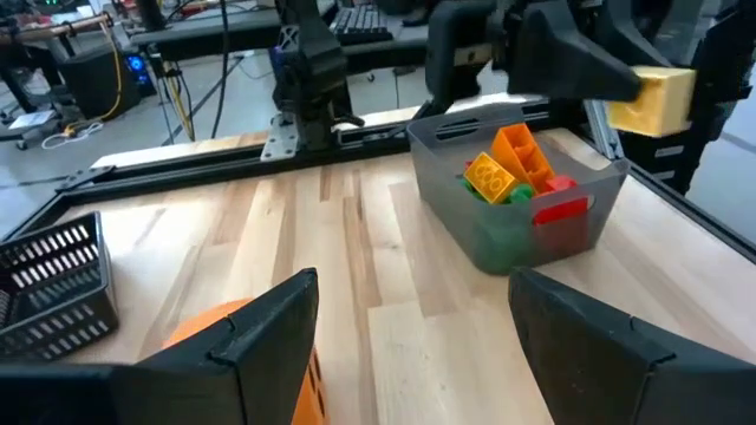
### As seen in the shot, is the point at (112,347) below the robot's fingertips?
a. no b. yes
b

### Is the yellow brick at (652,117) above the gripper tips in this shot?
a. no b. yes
b

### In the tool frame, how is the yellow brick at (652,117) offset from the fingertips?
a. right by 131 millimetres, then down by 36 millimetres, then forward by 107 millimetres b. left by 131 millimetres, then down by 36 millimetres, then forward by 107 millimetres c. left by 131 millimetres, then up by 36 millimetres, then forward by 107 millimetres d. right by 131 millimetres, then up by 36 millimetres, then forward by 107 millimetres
d

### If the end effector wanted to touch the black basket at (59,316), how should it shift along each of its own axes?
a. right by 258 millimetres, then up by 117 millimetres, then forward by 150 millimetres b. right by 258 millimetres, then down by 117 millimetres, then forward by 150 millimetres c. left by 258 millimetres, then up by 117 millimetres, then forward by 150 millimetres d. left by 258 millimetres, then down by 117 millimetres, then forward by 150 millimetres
d

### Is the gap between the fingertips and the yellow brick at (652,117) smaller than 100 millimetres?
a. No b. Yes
a

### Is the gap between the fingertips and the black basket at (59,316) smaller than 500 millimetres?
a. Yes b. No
a

